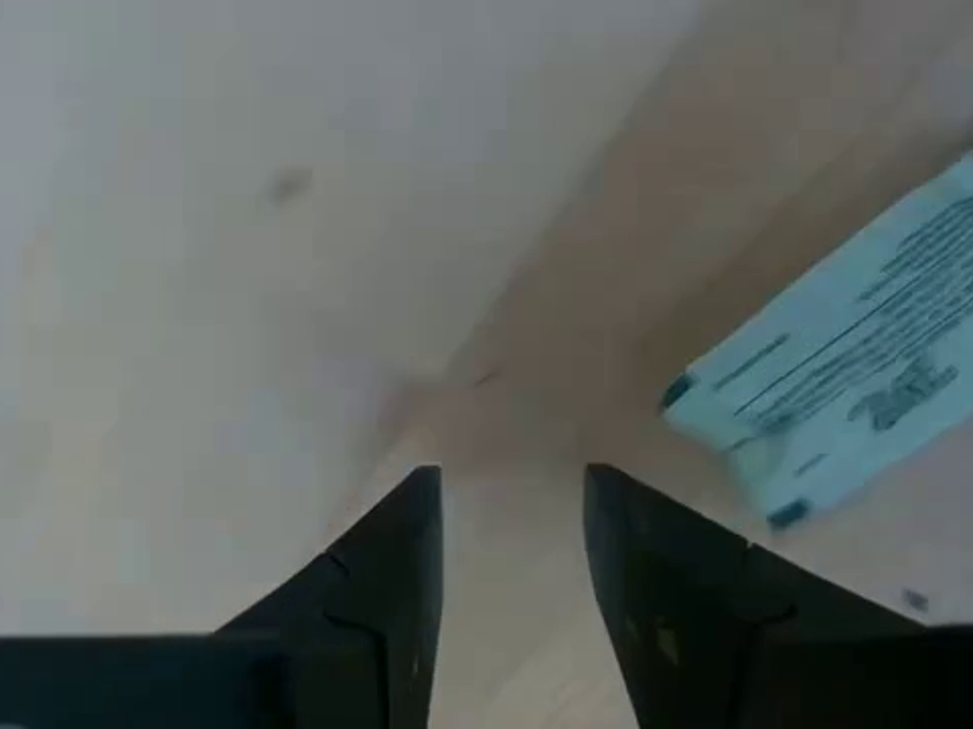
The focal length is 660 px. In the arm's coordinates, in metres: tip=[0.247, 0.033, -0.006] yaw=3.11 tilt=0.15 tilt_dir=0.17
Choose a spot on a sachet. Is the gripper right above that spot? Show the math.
Sachet: pixel (880, 333)
Spot straight below the gripper: (509, 478)
Error right in the picture ≈ 0.051 m
Error up in the picture ≈ 0.030 m
Picture right, in the arm's axes = (cos(yaw), sin(yaw)) = (cos(3.11), sin(3.11)) = (-1.000, 0.032)
Picture up, in the arm's axes = (-sin(yaw), cos(yaw)) = (-0.032, -1.000)
Move = error right * picture right + error up * picture up = 0.051 * (-1.000, 0.032) + 0.030 * (-0.032, -1.000) = (-0.052, -0.028) m
New position = tip + move = (0.247, 0.033) + (-0.052, -0.028) = (0.195, 0.005) m
Length of the move = sqrt((-0.052)^2 + (-0.028)^2) = 0.059 m
Lined up (within 0.02 m)? 0.059 >= 0.02, so no
